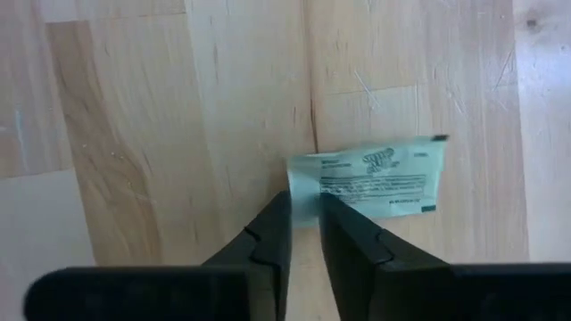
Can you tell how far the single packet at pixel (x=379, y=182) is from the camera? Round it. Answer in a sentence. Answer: Along the camera's viewing axis, the single packet at pixel (x=379, y=182) is 11 cm out.
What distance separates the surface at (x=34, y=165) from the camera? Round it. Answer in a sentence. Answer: The surface at (x=34, y=165) is at a depth of 9 cm.
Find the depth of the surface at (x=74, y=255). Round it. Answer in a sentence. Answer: In camera coordinates, the surface at (x=74, y=255) has a depth of 9 cm.
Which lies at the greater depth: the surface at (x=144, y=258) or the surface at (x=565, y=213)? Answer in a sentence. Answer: Between the surface at (x=144, y=258) and the surface at (x=565, y=213), the more distant from the lens is the surface at (x=565, y=213).
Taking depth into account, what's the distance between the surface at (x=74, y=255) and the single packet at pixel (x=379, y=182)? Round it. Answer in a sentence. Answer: Between the surface at (x=74, y=255) and the single packet at pixel (x=379, y=182), the distance is 11 cm.
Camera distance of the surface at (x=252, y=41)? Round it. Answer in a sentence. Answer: The camera depth at the surface at (x=252, y=41) is 9 cm.
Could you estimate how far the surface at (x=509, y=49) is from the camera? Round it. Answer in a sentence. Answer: Seen from the camera, the surface at (x=509, y=49) lies at a depth of 11 cm.
